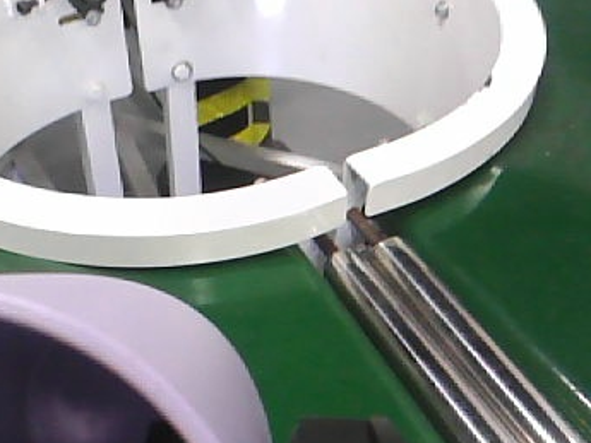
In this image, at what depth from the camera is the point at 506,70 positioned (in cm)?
74.1

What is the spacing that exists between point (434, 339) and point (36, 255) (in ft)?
0.947

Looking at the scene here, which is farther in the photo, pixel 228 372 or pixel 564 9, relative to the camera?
pixel 564 9

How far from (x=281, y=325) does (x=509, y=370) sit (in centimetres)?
15.2

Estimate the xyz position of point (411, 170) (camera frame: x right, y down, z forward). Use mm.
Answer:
(87, -38, 640)

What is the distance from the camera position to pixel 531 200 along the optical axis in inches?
26.73

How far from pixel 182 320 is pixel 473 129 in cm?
58.1

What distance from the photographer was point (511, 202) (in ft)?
2.220

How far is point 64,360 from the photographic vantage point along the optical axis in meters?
0.175

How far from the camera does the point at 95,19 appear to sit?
1.012 metres

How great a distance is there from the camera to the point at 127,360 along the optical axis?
0.316ft

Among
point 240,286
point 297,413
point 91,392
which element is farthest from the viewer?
point 240,286

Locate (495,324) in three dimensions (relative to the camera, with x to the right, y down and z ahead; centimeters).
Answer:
(13.7, 7.1, 58.3)

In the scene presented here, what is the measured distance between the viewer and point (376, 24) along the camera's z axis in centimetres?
102.9

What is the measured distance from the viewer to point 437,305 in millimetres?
593

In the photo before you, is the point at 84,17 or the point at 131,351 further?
the point at 84,17

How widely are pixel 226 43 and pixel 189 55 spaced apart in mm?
52

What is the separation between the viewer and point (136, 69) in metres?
1.096

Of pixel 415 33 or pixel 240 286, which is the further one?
pixel 415 33

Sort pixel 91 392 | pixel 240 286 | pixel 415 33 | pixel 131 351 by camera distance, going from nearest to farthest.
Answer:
pixel 131 351
pixel 91 392
pixel 240 286
pixel 415 33

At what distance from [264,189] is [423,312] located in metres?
0.146

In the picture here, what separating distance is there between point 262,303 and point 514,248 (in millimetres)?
196

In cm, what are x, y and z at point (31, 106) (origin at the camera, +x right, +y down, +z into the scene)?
(-31.3, -13.6, 100.1)
